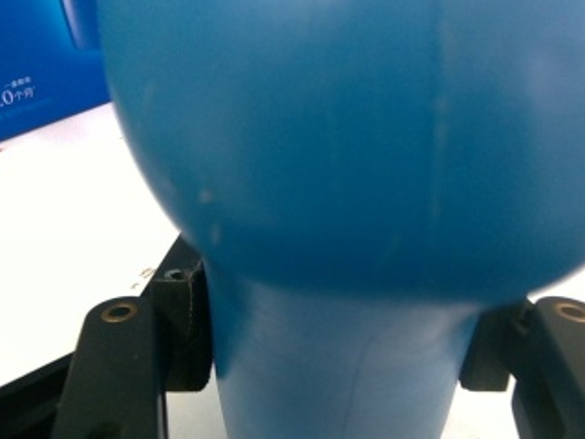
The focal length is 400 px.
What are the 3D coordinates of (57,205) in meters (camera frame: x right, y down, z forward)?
(-0.146, -0.009, 0.242)

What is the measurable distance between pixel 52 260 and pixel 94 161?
0.09 meters

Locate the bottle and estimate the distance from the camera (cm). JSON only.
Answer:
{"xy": [370, 156], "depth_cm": 3.9}

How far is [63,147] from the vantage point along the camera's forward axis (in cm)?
29.1

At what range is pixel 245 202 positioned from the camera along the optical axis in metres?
0.04

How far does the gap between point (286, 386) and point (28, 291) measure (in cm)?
18.1

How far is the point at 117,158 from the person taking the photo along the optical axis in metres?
0.28

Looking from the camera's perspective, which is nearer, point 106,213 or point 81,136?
point 106,213

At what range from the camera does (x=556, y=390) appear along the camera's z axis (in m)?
0.06

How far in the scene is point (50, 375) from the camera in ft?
0.21

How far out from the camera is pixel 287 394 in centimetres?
7.1

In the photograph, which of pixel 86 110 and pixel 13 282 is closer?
pixel 13 282

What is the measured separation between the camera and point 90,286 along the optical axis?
197mm

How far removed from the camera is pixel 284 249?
0.147 feet

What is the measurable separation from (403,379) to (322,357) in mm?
16

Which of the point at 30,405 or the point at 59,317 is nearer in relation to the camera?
the point at 30,405

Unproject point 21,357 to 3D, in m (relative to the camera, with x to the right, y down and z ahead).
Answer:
(-0.118, 0.060, 0.168)

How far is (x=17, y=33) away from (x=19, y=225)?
14.5cm
